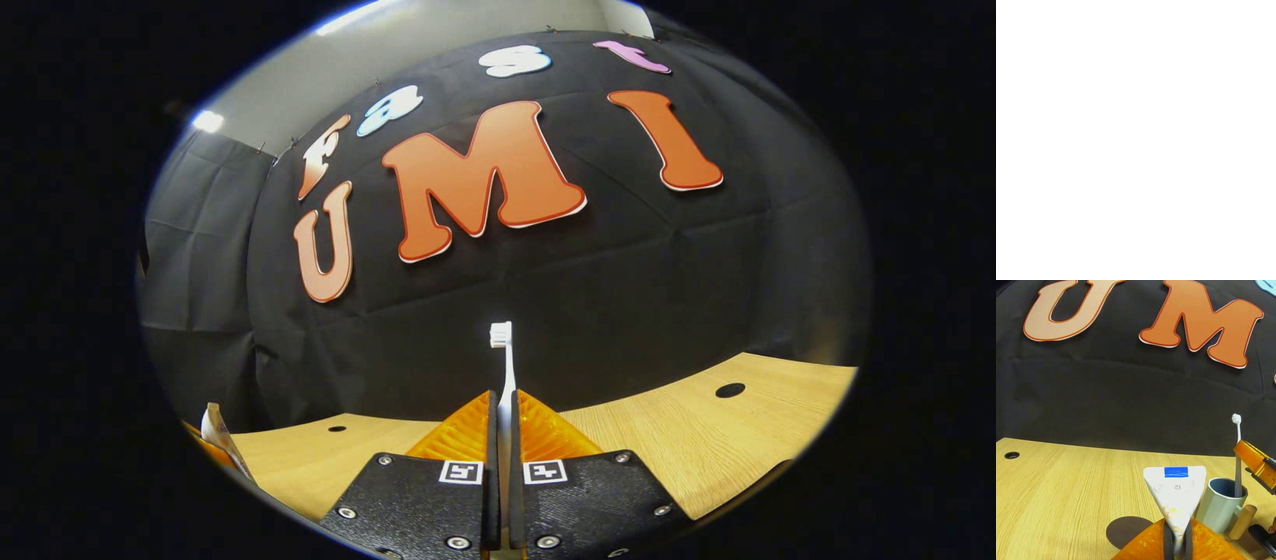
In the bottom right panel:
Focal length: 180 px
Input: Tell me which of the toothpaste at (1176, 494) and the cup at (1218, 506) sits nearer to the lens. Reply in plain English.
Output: Checking the toothpaste at (1176, 494) against the cup at (1218, 506), the one with less depth is the toothpaste.
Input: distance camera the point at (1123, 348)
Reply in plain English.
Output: The depth of the point at (1123, 348) is 18.7 inches.
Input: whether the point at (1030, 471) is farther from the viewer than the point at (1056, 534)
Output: yes
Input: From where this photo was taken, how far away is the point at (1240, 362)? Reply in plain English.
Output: The distance between the lens and the point at (1240, 362) is 19.5 inches.
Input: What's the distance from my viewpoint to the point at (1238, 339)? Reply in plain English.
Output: The distance between the camera and the point at (1238, 339) comes out to 18.2 inches.
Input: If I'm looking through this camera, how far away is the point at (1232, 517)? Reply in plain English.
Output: The depth of the point at (1232, 517) is 9.0 inches.
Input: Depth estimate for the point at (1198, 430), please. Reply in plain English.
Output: The point at (1198, 430) has a depth from the camera of 23.7 inches.
